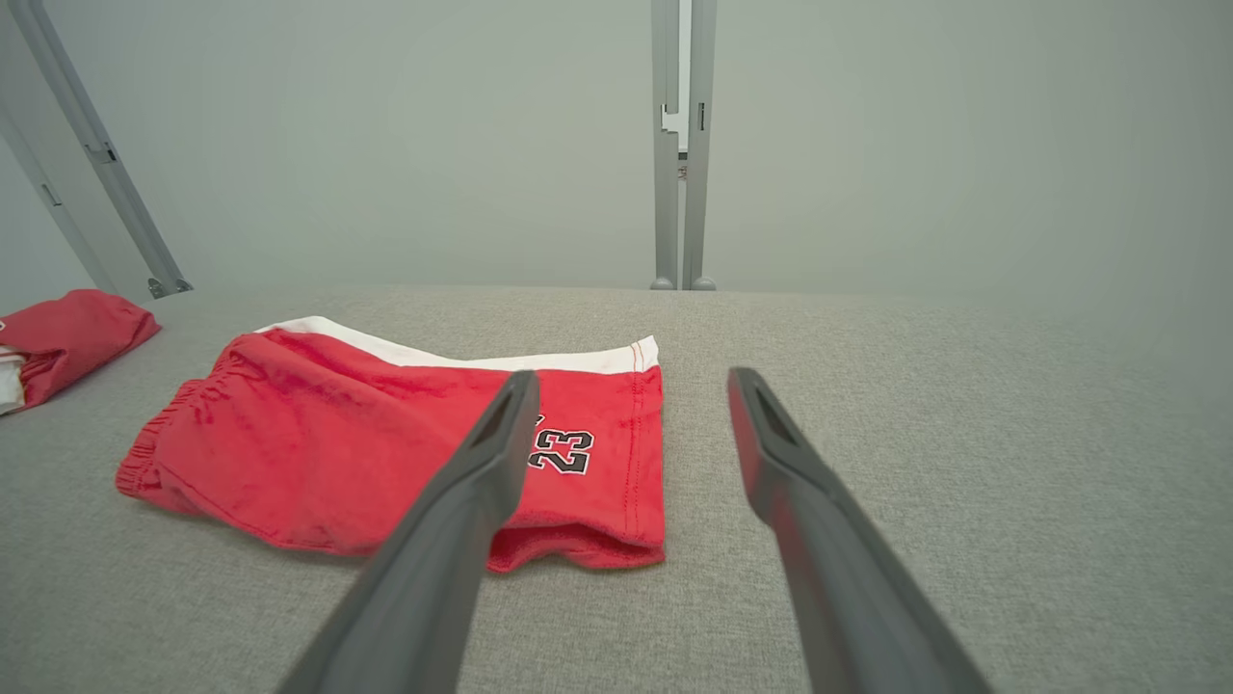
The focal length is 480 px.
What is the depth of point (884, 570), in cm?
6.2
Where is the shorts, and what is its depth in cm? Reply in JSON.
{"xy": [384, 443], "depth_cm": 24.0}
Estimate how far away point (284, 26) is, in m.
0.681
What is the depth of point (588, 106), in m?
0.687
